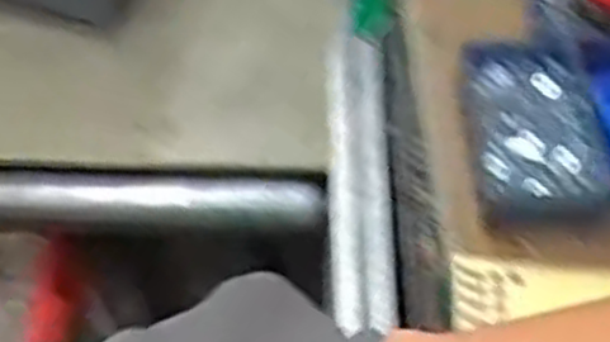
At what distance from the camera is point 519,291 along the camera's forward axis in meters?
0.695

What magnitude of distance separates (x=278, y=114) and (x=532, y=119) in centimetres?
20.4

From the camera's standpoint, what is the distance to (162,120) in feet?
2.580

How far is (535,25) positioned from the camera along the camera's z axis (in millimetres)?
792

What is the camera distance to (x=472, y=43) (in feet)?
2.542

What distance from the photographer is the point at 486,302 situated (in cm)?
69.1

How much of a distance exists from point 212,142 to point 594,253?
0.991 feet

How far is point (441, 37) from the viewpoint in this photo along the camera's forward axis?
82.0 cm

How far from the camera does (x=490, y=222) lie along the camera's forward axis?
0.728 metres

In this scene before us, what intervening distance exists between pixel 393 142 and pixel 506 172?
4.10 inches

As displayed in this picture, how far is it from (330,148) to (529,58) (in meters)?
0.171

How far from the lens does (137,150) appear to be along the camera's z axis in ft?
2.557

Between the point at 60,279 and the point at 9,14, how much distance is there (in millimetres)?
234

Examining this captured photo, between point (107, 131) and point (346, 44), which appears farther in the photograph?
point (346, 44)

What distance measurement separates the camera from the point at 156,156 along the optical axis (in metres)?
0.782

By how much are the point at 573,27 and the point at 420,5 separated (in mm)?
132

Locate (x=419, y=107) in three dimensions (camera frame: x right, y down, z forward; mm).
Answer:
(92, -52, 795)

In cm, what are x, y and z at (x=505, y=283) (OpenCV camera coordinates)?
(13.9, 7.7, 69.9)

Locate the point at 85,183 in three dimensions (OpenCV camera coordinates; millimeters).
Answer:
(-173, 9, 772)
